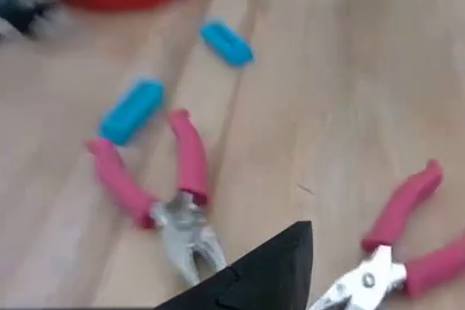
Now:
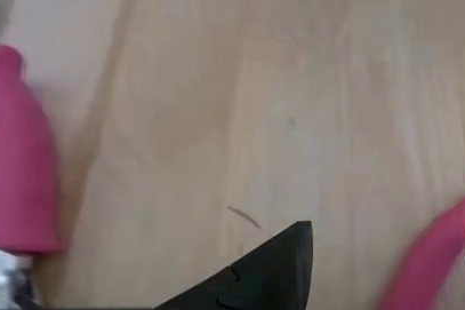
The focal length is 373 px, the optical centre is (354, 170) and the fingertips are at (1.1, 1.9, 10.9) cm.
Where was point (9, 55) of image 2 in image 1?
[183, 112]
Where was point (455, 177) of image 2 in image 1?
[417, 163]
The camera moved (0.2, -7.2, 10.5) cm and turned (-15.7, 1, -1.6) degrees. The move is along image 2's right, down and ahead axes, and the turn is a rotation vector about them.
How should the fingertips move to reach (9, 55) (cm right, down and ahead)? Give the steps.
Match in image 1: (183, 112)
Lens distortion: small
Without the rotation = (183, 112) rotated by (15.7, -1, 1.6) degrees = (163, -7)
Parallax in x = 163 - 9 = 154 px
Pixels from centre = 163 - 354 = -191 px
Depth = (focal length × move right - pixels from centre × move ahead) / parallax = (373 × 0.2 - (-191) × 10.5) / 154 = (74.6 - (-2005.5)) / 154 = 2080.1 / 154 = 13.5 cm
Right of the camera = (x - centre x) × depth / focal length = (9 - 354) × 13.5 / 373 = -12.5 cm
Down from the camera = (y - centre y) × depth / focal length = (55 - 170) × 13.5 / 373 = -4.2 cm
From the fingertips = (right, down, depth) - fingertips = (-12.5, -4.2, 13.5) - (1.1, 1.9, 10.9) = (-13.6, -6.1, 2.6) cm
Between the fingers? no
